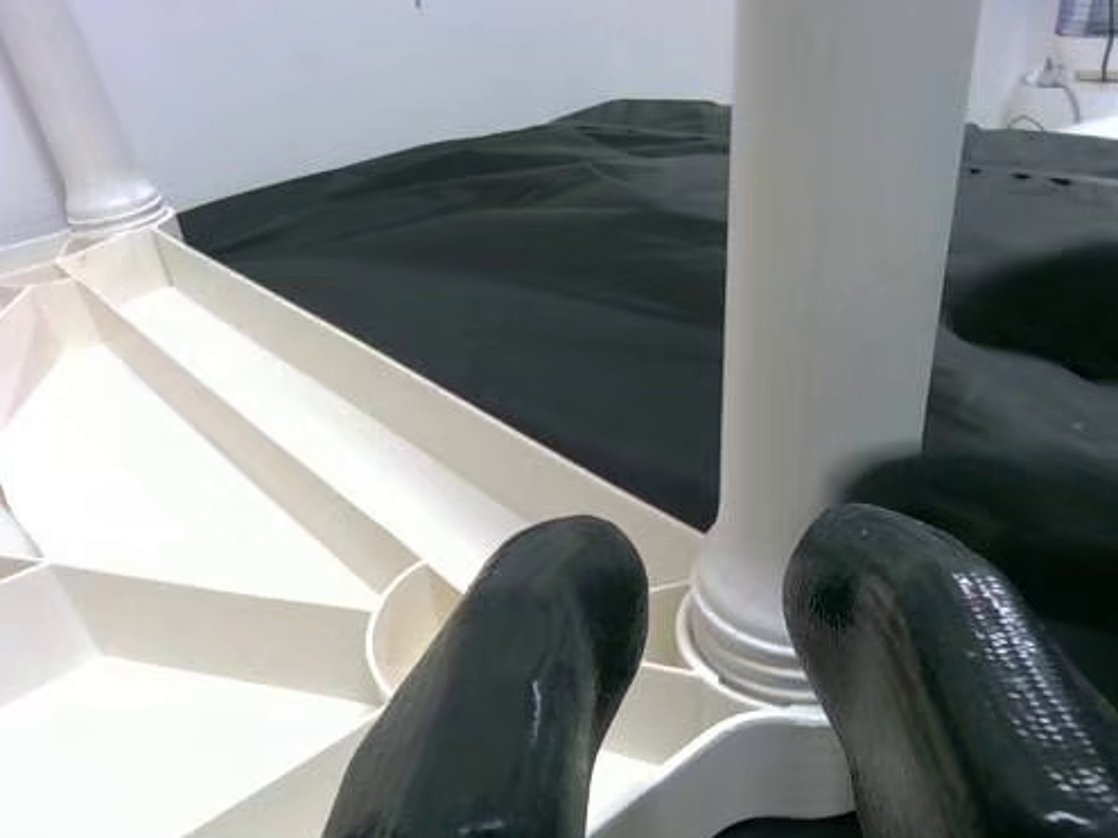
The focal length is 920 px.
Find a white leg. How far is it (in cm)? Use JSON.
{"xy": [857, 50], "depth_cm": 11.5}
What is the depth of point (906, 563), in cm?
7.6
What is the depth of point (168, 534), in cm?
26.1
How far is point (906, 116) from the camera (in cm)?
11.9
